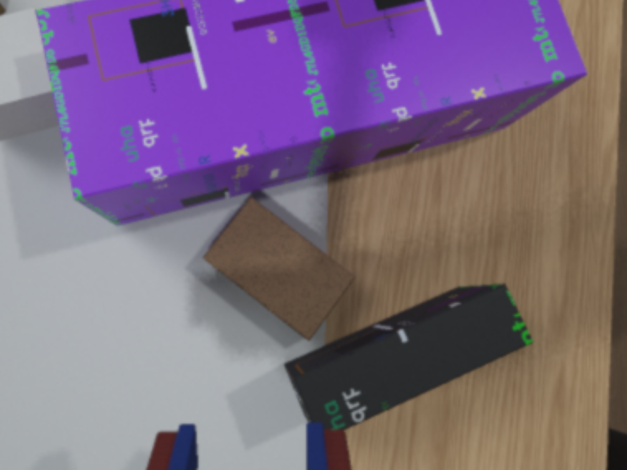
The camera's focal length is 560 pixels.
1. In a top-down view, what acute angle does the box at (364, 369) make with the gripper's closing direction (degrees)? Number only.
22
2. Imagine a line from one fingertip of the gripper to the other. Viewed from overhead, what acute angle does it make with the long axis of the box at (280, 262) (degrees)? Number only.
38
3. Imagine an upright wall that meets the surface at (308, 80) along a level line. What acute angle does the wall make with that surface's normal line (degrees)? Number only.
0
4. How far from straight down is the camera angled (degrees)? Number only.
10
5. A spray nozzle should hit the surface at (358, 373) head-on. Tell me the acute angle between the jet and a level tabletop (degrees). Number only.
90
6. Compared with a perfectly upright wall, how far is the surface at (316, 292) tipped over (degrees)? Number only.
90
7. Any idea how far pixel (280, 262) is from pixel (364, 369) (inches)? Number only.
3
